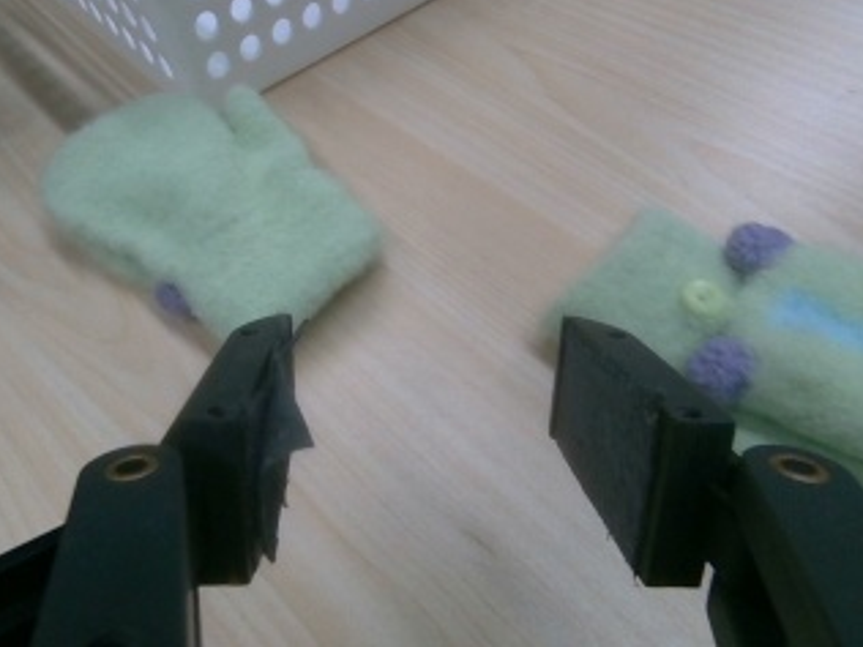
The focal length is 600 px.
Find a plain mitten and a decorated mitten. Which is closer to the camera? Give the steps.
Plain mitten: at (208, 225), depth ≈ 17.7 cm
Decorated mitten: at (831, 348), depth ≈ 14.0 cm
Depths: 14.0 < 17.7
Answer: decorated mitten
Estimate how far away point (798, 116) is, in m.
0.214
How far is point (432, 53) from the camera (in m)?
0.252
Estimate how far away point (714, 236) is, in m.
0.186
